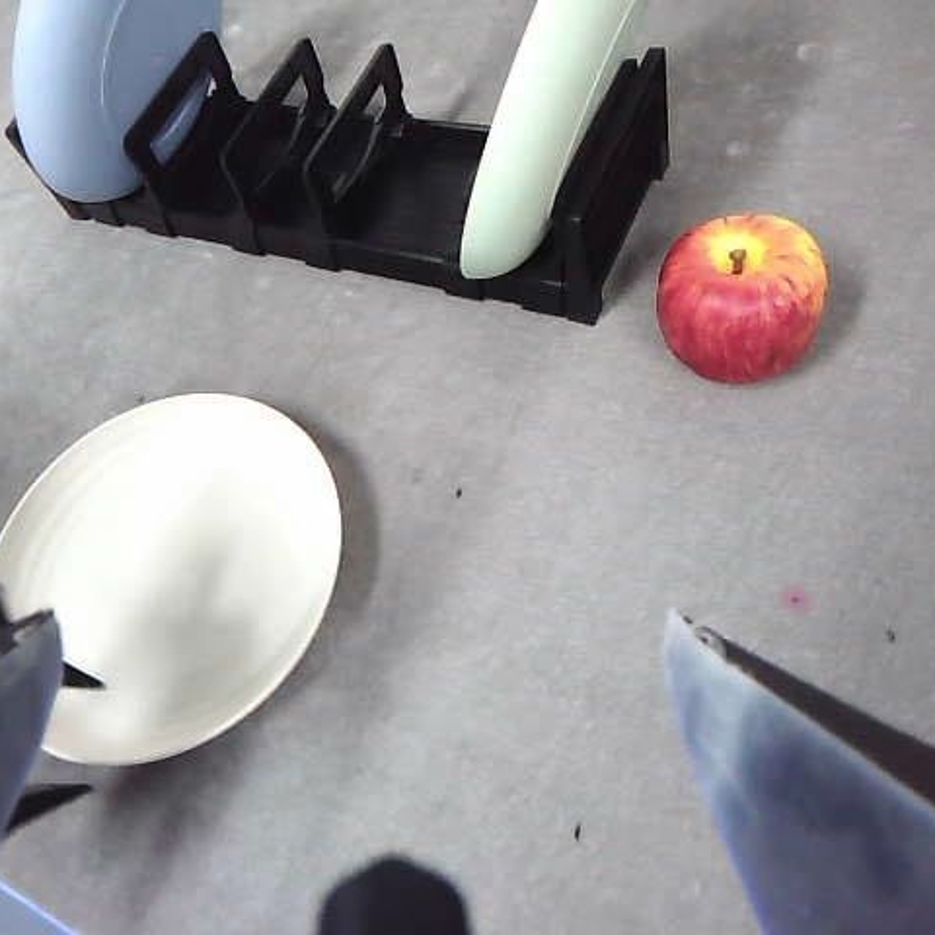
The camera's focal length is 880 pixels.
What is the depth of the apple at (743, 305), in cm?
39.5
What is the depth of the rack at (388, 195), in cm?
49.1
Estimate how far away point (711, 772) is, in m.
0.118
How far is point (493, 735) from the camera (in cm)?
38.0
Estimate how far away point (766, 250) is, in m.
0.382
